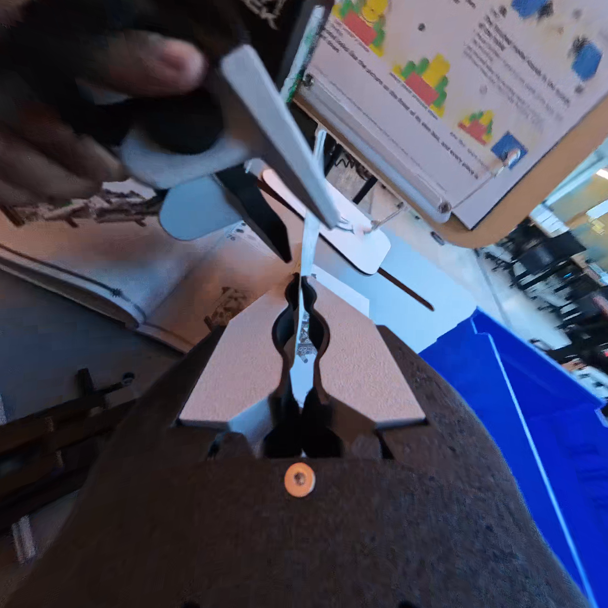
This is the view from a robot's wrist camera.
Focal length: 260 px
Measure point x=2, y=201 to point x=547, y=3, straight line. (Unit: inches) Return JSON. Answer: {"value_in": 17.8}
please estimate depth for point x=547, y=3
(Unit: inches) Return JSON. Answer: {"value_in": 9.5}
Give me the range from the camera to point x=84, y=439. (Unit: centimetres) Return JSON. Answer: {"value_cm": 11.6}
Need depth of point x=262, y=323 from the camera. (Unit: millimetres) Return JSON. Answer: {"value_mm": 97}
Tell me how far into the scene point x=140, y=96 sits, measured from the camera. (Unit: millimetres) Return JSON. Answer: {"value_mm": 87}
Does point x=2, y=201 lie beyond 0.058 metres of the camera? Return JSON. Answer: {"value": true}
